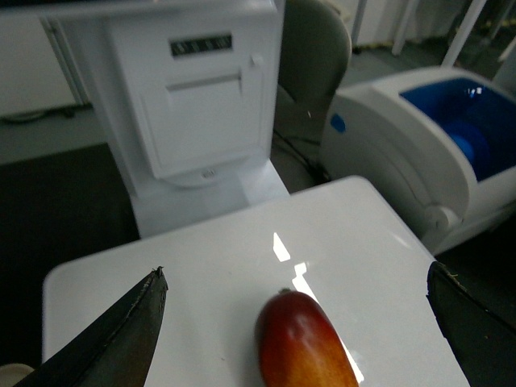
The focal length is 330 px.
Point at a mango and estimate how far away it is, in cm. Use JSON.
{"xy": [305, 343], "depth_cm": 21.9}
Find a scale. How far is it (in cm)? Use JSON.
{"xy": [201, 274], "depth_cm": 32.6}
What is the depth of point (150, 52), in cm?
24.5
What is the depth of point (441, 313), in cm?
9.1
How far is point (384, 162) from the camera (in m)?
0.398
